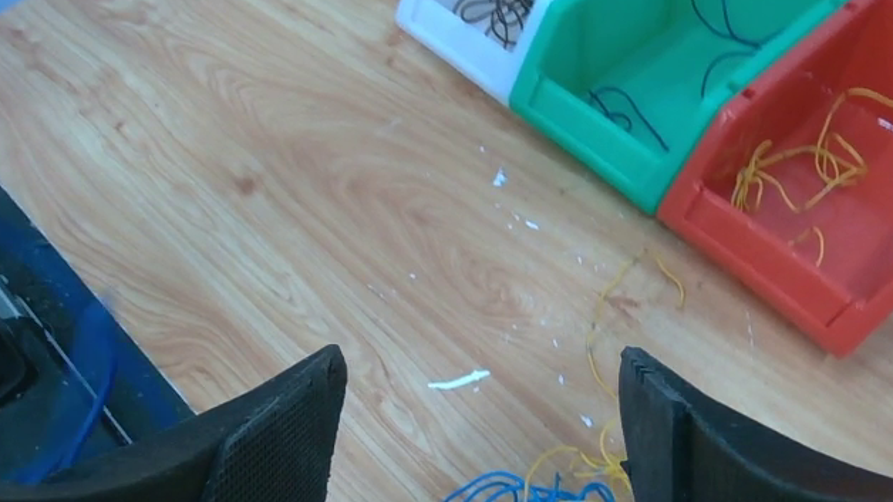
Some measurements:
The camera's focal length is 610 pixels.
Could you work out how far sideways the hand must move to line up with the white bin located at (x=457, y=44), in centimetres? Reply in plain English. Should be 2.9 cm left.
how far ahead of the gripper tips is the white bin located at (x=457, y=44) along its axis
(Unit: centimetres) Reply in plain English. Estimated 30.0 cm.
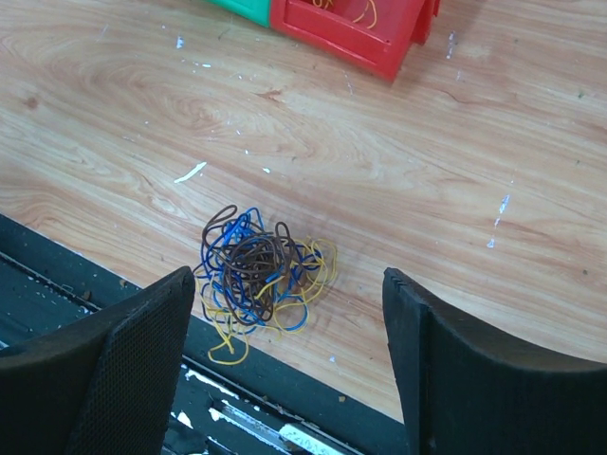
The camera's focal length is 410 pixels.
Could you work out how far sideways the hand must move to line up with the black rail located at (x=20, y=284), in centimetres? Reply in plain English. Should be 26.6 cm left.
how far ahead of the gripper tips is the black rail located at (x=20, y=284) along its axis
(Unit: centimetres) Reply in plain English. Estimated 12.3 cm.
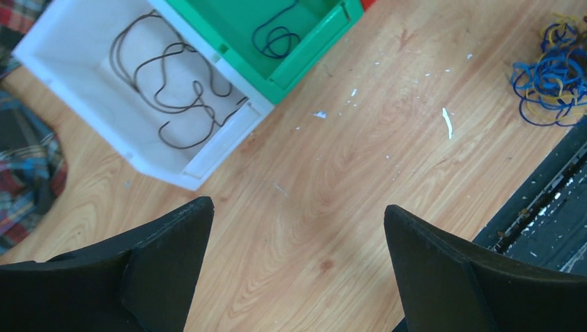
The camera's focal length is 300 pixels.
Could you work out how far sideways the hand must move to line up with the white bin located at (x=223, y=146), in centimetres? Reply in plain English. Should be 7.5 cm left.
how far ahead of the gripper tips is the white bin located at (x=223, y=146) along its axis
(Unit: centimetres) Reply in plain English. Estimated 12.1 cm.
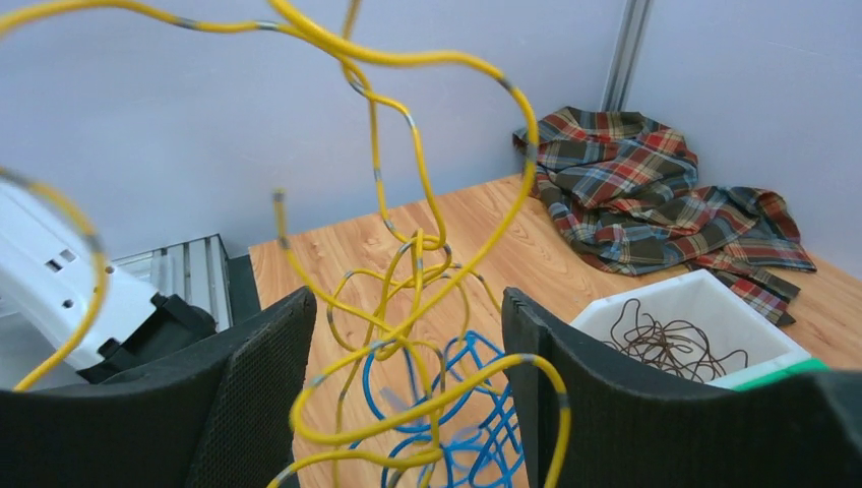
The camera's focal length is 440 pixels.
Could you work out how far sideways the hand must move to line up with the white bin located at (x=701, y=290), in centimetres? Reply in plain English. Should be 29.5 cm right.
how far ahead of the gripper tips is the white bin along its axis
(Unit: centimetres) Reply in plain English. Estimated 17.6 cm.
